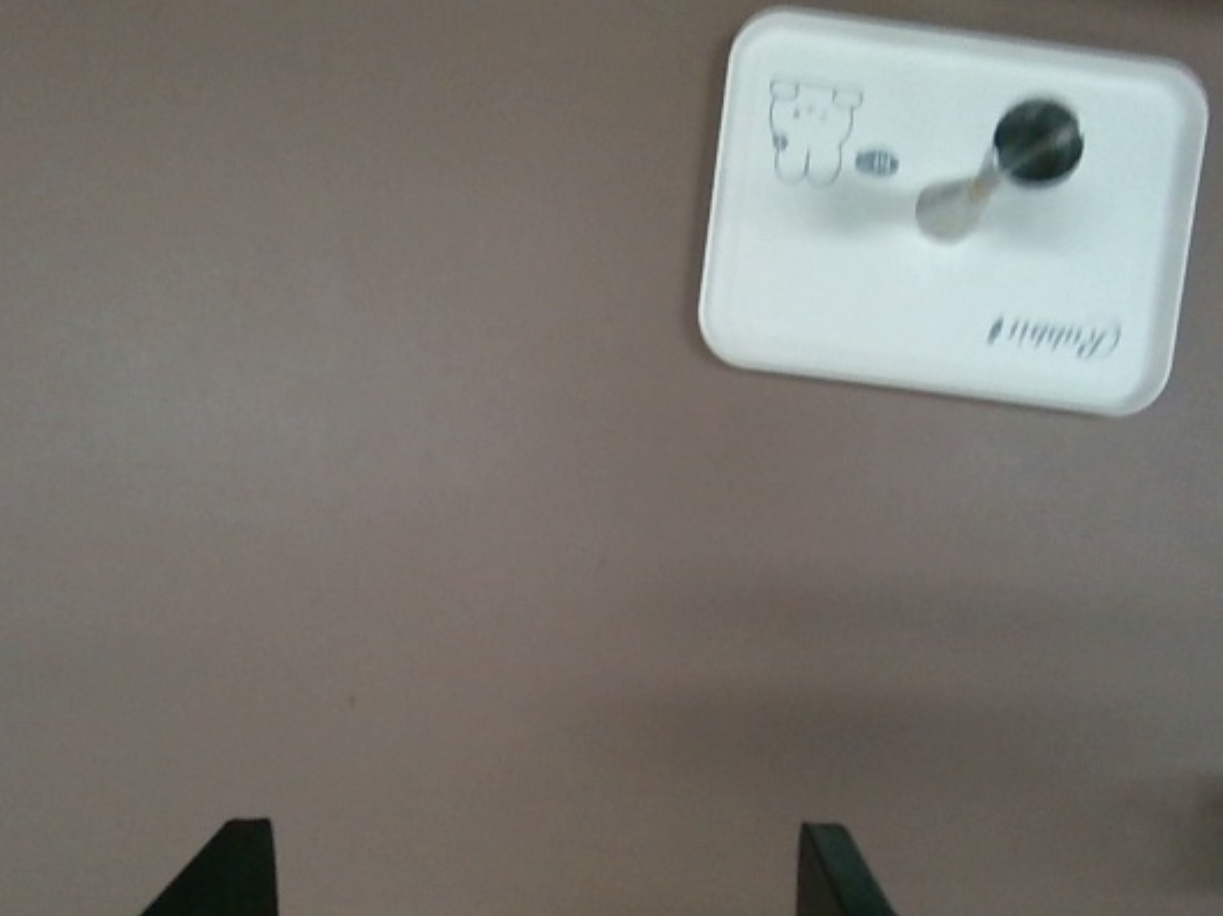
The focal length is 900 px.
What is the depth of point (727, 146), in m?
0.567
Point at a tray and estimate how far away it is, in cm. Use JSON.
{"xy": [863, 299], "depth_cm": 57.4}
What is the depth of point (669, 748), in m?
0.587
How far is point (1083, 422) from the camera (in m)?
0.583
